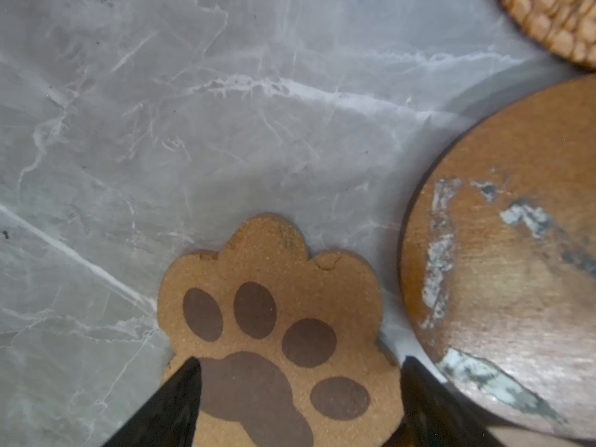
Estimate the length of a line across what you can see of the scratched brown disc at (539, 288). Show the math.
Real size ≈ 10.4 cm
Endpoints: (539, 92), (539, 429)
Size in pixels = 429 − 92 = 337 px
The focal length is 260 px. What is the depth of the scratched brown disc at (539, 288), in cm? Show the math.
Distance = focal length × real size ÷ size in pixels = 260 × 10.4 ÷ 337 = 8.0 cm
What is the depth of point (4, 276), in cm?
15.7
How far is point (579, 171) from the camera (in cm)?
7.7
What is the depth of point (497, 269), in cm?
8.5
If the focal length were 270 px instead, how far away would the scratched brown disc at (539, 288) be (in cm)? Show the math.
Distance = focal length × real size ÷ size in pixels = 270 × 10.4 ÷ 337 = 8.3 cm
